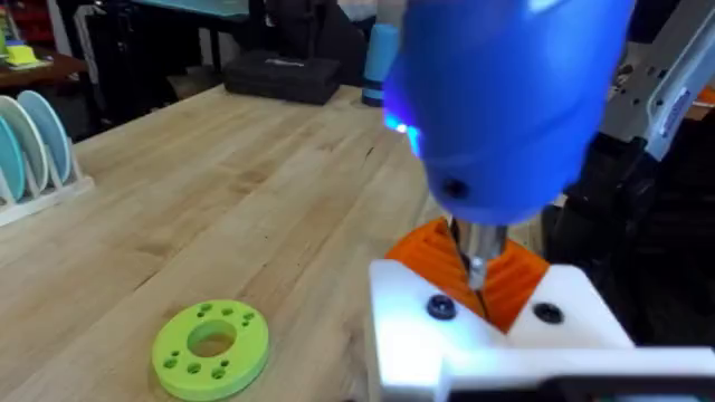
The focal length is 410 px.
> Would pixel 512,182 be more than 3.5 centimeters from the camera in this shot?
yes
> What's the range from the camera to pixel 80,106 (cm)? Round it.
287 centimeters
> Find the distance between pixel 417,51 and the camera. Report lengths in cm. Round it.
8 centimeters
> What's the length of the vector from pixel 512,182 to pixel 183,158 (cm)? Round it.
62 centimeters
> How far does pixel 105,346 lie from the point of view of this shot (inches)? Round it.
13 inches
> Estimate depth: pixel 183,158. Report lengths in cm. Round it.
63 centimeters
